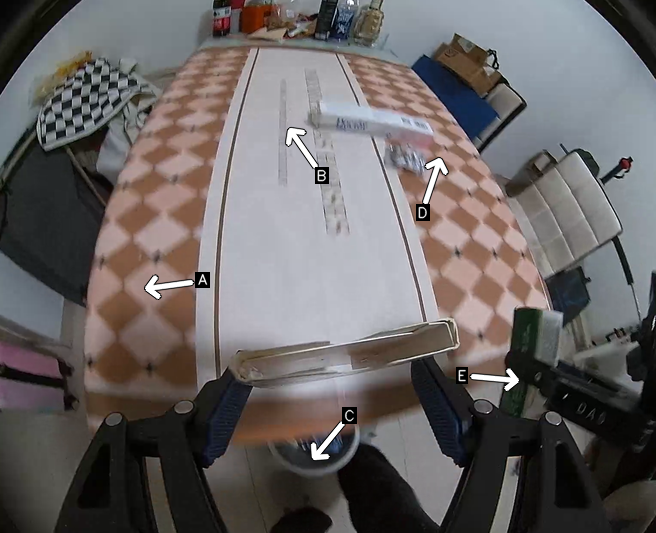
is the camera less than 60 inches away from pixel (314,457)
yes
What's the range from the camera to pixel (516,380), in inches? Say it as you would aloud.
five inches
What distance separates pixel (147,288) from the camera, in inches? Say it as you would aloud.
nine inches
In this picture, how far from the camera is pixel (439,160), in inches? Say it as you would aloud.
seventeen inches
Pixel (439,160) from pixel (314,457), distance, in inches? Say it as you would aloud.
thirty-two inches
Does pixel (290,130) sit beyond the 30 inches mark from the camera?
no
